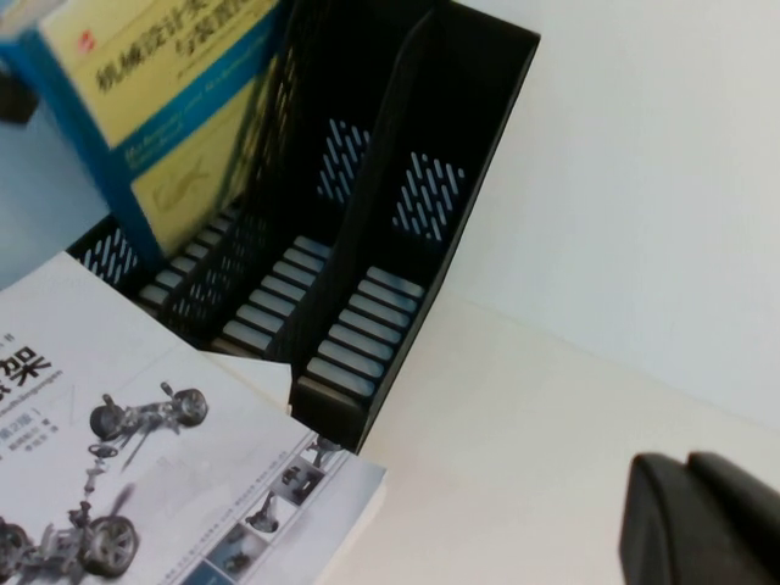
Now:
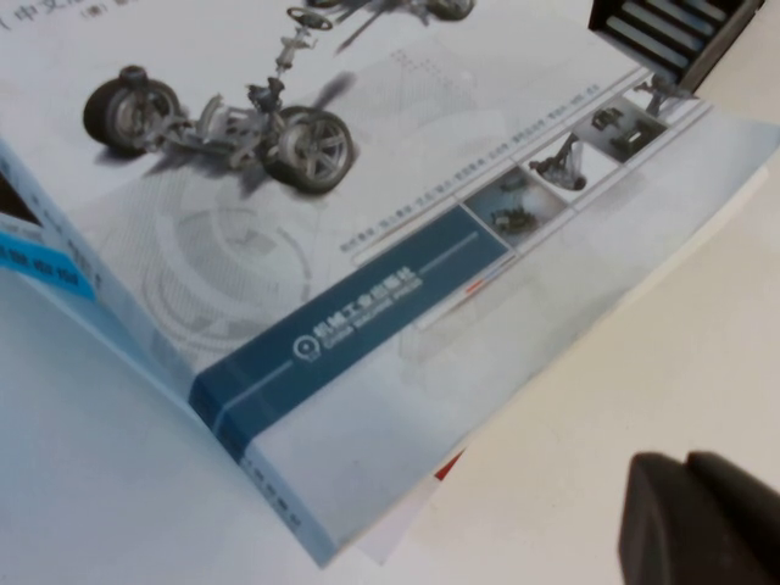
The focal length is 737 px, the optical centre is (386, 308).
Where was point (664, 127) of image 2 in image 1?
[323, 474]
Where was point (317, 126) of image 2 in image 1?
[113, 528]
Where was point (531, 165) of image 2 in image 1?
[247, 519]
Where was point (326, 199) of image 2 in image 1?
[122, 578]
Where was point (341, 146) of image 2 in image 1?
[129, 538]
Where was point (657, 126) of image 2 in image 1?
[319, 474]
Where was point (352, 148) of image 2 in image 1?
[136, 537]
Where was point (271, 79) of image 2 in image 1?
[82, 503]
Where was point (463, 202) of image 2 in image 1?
[206, 558]
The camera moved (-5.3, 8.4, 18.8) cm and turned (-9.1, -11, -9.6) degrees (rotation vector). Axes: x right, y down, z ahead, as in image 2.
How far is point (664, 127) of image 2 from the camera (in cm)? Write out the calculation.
Match in image 1: (323, 474)
Lens distortion: small
With the camera's turn undone = (323, 474) rotated by (9.1, 11, 9.6) degrees = (448, 354)
Disparity in y = 354 - 127 = 227 px
Pixels from centre = 354 - 308 = 46 px
Depth = (focal length × move down - pixels from centre × move ahead) / disparity = (737 × 8.4 - 46 × 18.8) / 227 = (6190.8 - 864.8) / 227 = 5326 / 227 = 23.5 cm
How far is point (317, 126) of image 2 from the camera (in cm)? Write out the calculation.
Match in image 1: (113, 528)
Lens distortion: small
With the camera's turn undone = (113, 528) rotated by (9.1, 11, 9.6) degrees = (250, 365)
Disparity in y = 365 - 126 = 239 px
Pixels from centre = 365 - 308 = 57 px
Depth = (focal length × move down - pixels from centre × move ahead) / disparity = (737 × 8.4 - 57 × 18.8) / 239 = (6190.8 - 1071.6) / 239 = 5119.2 / 239 = 21.4 cm
